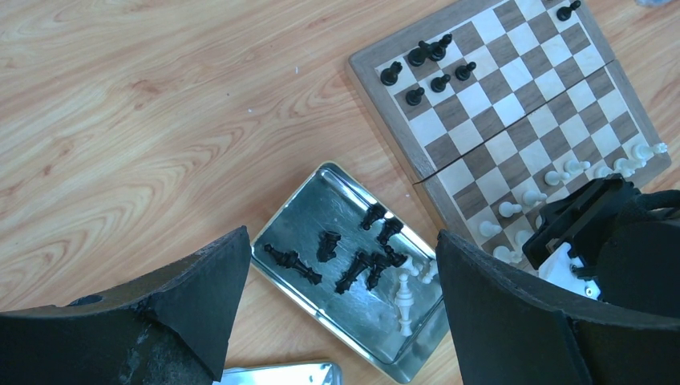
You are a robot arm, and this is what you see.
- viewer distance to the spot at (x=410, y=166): 34.9cm.
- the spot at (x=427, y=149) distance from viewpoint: 35.1cm.
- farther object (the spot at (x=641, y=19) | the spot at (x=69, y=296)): The spot at (x=641, y=19).
